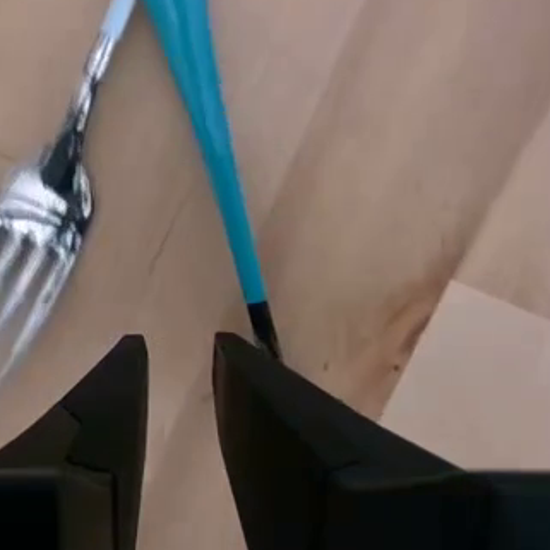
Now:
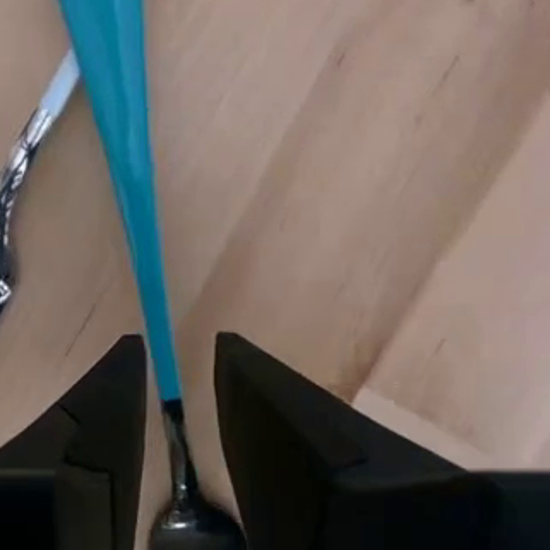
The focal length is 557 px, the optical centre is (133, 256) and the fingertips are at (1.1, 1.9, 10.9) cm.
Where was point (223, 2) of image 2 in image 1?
out of view
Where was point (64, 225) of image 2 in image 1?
[135, 150]
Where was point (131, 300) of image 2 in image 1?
[208, 215]
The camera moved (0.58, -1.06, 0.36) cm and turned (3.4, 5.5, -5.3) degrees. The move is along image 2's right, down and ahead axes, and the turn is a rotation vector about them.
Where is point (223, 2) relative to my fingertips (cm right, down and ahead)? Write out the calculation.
In image 1: out of view, so can't triangulate
Depth ≈ 12.3 cm
Right of the camera = (x - centre x) × depth / focal length = (223 - 133) × 12.3 / 557 = 2.0 cm
Down from the camera = (y - centre y) × depth / focal length = (2 - 256) × 12.3 / 557 = -5.6 cm
Offset = (right, down, depth) - fingertips = (2.0, -5.6, 12.3) - (1.1, 1.9, 10.9) = (0.9, -7.5, 1.4) cm
Between the fingers? no
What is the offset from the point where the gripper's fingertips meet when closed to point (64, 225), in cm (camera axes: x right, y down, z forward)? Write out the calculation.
In image 1: (135, 150)
Lens distortion: small
With the camera's turn undone = (135, 150) rotated by (-3.4, -5.5, 5.3) degrees = (90, 182)
Parallax in y = 182 - 225 = -43 px
Pixels from centre = 182 - 256 = -74 px
Depth = (focal length × move down - pixels from centre × move ahead) / parallax = (557 × (-1.06) - (-74) × 0.36) / (-43) = (-590.42 - (-26.64)) / (-43) = -563.78 / (-43) = 13.1 cm
Right of the camera = (x - centre x) × depth / focal length = (64 - 133) × 13.1 / 557 = -1.6 cm
Down from the camera = (y - centre y) × depth / focal length = (225 - 256) × 13.1 / 557 = -0.7 cm
Offset = (right, down, depth) - fingertips = (-1.6, -0.7, 13.1) - (1.1, 1.9, 10.9) = (-2.7, -2.6, 2.2) cm
Between the fingers? no
